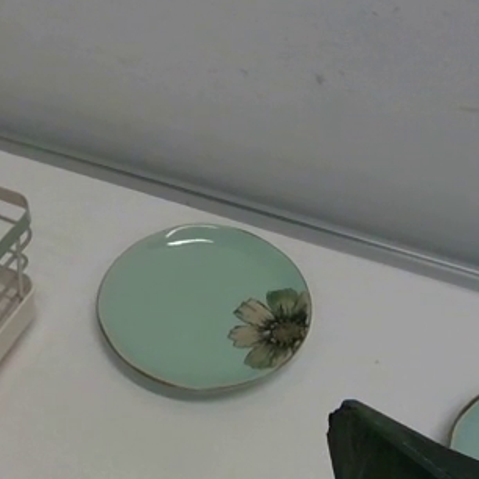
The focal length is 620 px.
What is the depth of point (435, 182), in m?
0.62
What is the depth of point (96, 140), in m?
0.77
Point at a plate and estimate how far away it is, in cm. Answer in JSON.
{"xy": [204, 306], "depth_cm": 58.6}
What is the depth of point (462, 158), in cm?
59.1
